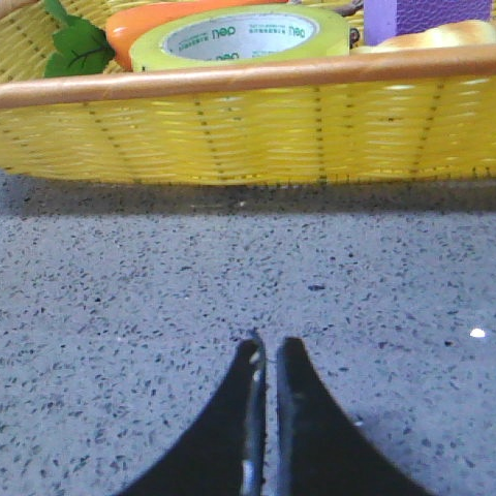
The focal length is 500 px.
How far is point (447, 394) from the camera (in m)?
0.153
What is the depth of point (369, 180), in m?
0.235
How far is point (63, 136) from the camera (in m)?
0.221
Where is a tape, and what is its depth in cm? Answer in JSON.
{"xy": [239, 37], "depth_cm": 30.0}
